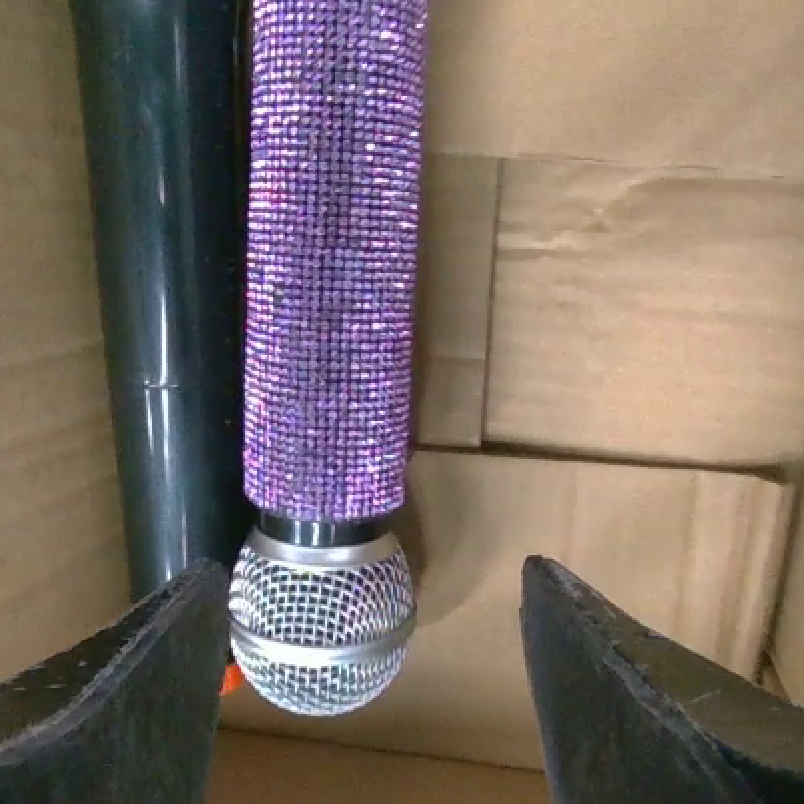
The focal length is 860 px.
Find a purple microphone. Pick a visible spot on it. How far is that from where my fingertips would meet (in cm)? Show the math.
Where the fingertips would meet: at (373, 577), depth ~ 14.9 cm
Purple microphone: at (332, 236), depth ~ 19.0 cm
Forward = object depth - fingertip depth = 19.0 - 14.9 = 4.1 cm
Right of the fingertips ~ -0.9 cm
Down from the fingertips ~ -7.1 cm
Distance = sqrt(forward**2 + right**2 + down**2) = sqrt(4.1**2 + (-0.9)**2 + (-7.1)**2) = 8.2 cm
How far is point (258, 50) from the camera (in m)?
0.187
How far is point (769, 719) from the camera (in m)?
0.080
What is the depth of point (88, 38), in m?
0.181
